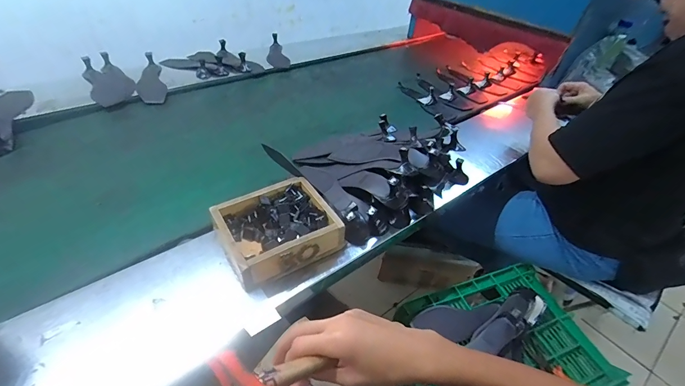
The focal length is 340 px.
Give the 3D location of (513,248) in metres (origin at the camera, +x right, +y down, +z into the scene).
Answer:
(0.430, 0.141, 0.855)

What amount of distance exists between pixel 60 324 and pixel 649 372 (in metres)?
1.795

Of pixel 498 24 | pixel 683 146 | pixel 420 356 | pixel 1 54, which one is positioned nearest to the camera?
pixel 420 356

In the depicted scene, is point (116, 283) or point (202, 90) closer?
point (116, 283)

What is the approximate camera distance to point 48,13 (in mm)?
1487

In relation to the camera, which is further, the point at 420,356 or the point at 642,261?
the point at 642,261

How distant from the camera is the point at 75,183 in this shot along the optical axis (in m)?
0.702

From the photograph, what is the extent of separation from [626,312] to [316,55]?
151.6cm

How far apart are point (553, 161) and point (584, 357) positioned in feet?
1.391

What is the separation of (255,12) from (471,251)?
1780 mm

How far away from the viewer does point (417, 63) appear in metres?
1.337

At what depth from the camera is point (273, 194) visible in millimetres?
619

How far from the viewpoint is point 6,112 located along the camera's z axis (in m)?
0.823

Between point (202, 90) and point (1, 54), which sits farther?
point (1, 54)

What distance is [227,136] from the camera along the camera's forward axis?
2.892 feet

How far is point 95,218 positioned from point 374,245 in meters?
0.539

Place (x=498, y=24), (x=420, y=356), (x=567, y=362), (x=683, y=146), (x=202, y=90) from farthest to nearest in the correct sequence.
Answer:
(x=498, y=24)
(x=202, y=90)
(x=567, y=362)
(x=683, y=146)
(x=420, y=356)

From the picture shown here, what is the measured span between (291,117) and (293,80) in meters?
0.255

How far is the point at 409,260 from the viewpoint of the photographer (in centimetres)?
139.6

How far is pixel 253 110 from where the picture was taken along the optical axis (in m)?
0.991

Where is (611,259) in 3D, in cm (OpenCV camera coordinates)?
(58.7, 14.6, 74.2)

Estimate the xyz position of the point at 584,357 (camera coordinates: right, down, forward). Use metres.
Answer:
(0.509, 0.346, 0.714)

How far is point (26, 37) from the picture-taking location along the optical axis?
4.824 ft
